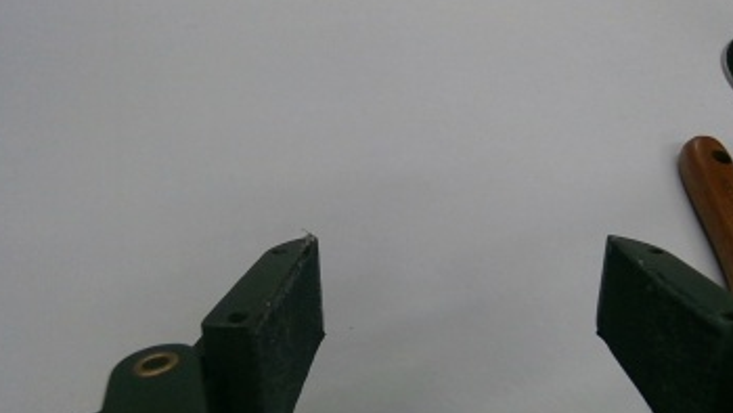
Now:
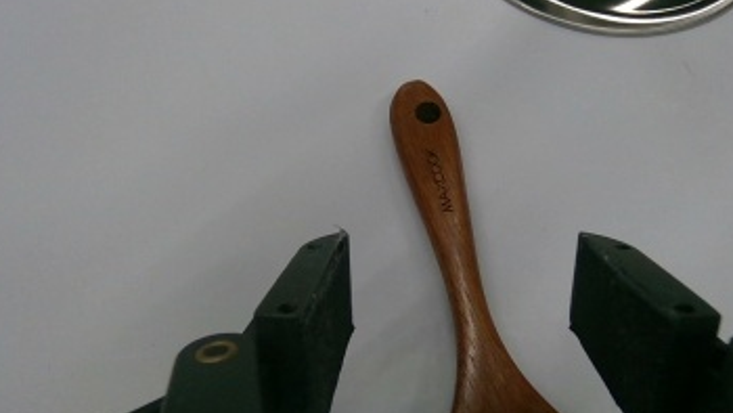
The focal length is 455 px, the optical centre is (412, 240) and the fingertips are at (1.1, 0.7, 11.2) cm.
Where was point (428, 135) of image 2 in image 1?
[722, 169]
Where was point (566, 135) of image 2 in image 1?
out of view
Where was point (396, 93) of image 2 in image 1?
[689, 141]
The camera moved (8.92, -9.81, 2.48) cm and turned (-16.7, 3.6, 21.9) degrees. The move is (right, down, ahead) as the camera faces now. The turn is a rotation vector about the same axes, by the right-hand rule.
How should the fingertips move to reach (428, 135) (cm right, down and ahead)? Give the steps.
Same point in image 1: (722, 169)
Lens distortion: small
With the camera's turn undone = (722, 169) rotated by (16.7, -3.6, -21.9) degrees = (641, -90)
Shift in y = -90 − 135 = -225 px
Pixels from centre = -90 − 240 = -330 px
Depth = (focal length × move down − pixels from centre × move ahead) / shift = (455 × (-9.81) − (-330) × 2.48) / (-225) = (-4463.55 − (-818.4)) / (-225) = -3645.15 / (-225) = 16.2 cm
Right of the camera = (x − centre x) × depth / focal length = (428 − 412) × 16.2 / 455 = 0.6 cm
Down from the camera = (y − centre y) × depth / focal length = (135 − 240) × 16.2 / 455 = -3.7 cm
From the fingertips = (right, down, depth) − fingertips = (0.6, -3.7, 16.2) − (1.1, 0.7, 11.2) = (-0.5, -4.4, 5.0) cm
If I closed now, would that point be between the fingertips? no
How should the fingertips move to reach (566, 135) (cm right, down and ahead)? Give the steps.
Same point in image 1: out of view, so can't triangulate
Depth by eye ≈ 17.5 cm
Right of the camera = (x − centre x) × depth / focal length = (566 − 412) × 17.5 / 455 = 5.9 cm
Down from the camera = (y − centre y) × depth / focal length = (135 − 240) × 17.5 / 455 = -4.0 cm
From the fingertips = (right, down, depth) − fingertips = (5.9, -4.0, 17.5) − (1.1, 0.7, 11.2) = (4.8, -4.7, 6.3) cm
If I closed now, would that point be between the fingertips? no
